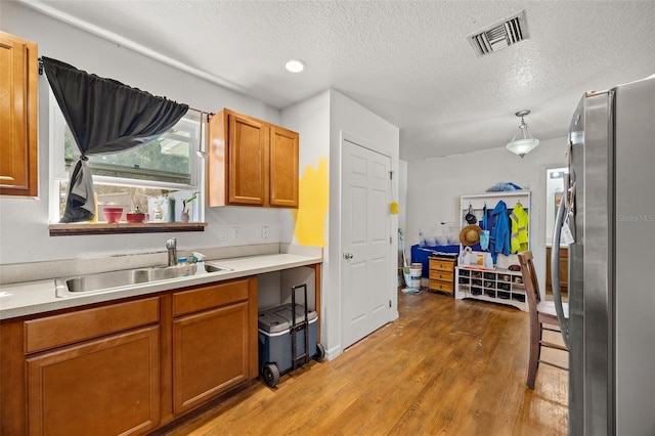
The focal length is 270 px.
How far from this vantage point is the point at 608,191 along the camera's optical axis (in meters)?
0.93

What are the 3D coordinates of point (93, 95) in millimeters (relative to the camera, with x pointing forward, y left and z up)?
(1729, 1507, 788)

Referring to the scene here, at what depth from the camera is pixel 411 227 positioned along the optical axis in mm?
5430

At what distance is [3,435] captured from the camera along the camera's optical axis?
3.66ft

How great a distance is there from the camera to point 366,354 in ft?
8.34

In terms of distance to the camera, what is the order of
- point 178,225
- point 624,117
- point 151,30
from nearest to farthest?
point 624,117 → point 151,30 → point 178,225

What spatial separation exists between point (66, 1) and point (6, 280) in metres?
1.62

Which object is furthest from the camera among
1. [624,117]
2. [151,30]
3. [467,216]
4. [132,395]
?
[467,216]

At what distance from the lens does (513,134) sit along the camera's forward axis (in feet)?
12.5

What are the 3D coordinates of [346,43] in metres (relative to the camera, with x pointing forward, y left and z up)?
(1.86, -0.13, 1.21)

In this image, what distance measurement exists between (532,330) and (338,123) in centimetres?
235

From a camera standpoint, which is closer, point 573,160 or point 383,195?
point 573,160

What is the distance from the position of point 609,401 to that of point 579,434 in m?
0.31

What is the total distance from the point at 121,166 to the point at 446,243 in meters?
4.86

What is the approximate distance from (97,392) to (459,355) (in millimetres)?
2680

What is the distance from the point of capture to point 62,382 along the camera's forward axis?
1.24 metres

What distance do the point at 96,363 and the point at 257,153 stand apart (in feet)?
5.60

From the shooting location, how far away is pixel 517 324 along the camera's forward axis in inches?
128

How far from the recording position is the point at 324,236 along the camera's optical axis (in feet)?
8.15

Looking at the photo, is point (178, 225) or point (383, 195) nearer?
point (178, 225)

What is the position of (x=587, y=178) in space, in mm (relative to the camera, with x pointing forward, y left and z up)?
(966, -938, 142)

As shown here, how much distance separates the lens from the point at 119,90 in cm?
183

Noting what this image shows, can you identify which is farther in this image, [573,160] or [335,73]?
[335,73]
